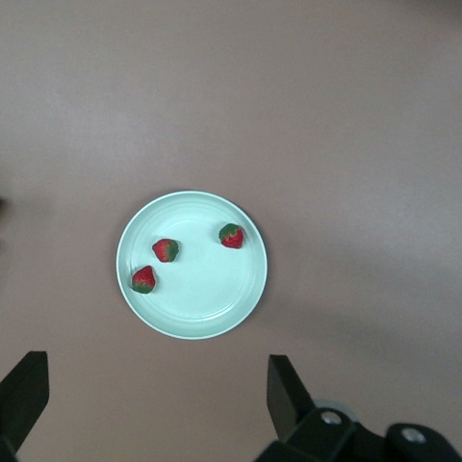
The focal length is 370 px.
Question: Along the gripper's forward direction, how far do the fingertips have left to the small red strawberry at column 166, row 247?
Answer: 32.3 centimetres

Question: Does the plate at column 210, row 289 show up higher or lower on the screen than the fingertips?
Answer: higher

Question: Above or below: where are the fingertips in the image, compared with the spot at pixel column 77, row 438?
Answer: above

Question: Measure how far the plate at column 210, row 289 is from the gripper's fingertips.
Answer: 35.4 centimetres

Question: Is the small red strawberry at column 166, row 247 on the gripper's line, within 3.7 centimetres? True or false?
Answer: true

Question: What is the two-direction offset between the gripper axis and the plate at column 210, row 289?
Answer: right: 4.9 centimetres / down: 4.3 centimetres

